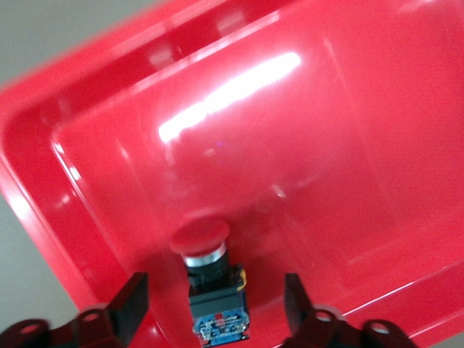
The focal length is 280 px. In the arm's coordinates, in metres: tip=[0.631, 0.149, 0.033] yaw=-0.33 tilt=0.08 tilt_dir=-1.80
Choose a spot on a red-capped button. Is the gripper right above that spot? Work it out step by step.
Red-capped button: pixel (206, 278)
Spot straight below the gripper: (217, 279)
Error right in the picture ≈ -0.006 m
Error up in the picture ≈ 0.001 m
Picture right, in the arm's axes = (cos(yaw), sin(yaw)) = (cos(-0.33), sin(-0.33)) = (0.946, -0.324)
Picture up, in the arm's axes = (-sin(yaw), cos(yaw)) = (0.324, 0.946)
Move = error right · picture right + error up · picture up = -0.006 · (0.946, -0.324) + 0.001 · (0.324, 0.946) = (-0.005, 0.003) m
Target = tip + move = (0.631, 0.149) + (-0.005, 0.003) = (0.626, 0.152) m
Distance to move = √((-0.005)² + 0.003²) = 0.006 m
Lined up (within 0.02 m)? 0.006 < 0.02, so yes
